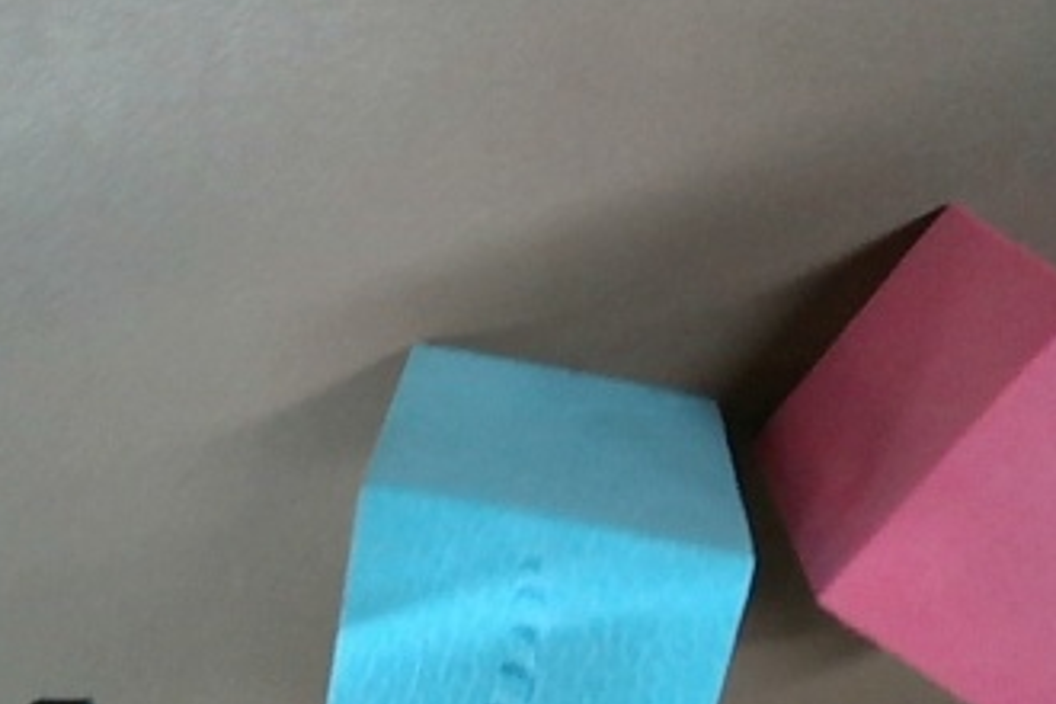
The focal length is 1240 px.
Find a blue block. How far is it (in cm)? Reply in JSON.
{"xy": [548, 574], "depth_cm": 18.3}
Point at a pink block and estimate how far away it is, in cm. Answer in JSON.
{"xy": [1019, 500], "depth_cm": 18.1}
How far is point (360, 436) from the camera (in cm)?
24.3
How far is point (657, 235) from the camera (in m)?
0.230
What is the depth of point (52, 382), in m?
0.240
